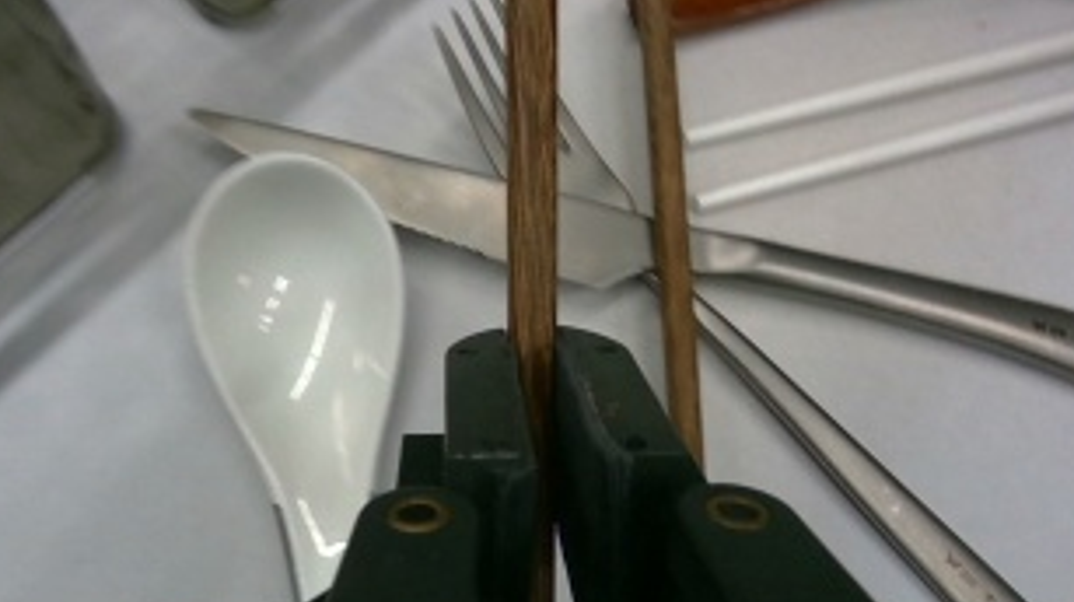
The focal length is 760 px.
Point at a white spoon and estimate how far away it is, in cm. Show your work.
Location: (295, 292)
Edge pixels: (224, 399), (401, 334)
Size in pixels = √((401 − 224)² + (399 − 334)²) = 189 px
True size ≈ 3.7 cm
Distance = focal length × true size ÷ size in pixels = 760 × 3.7 ÷ 189 = 14.9 cm
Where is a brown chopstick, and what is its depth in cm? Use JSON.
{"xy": [533, 131], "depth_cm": 9.1}
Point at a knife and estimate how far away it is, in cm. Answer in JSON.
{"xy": [463, 208], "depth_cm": 16.7}
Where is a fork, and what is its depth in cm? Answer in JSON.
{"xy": [585, 169], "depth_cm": 17.8}
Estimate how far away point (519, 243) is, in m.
0.09
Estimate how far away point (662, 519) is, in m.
0.07
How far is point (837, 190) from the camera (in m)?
0.18
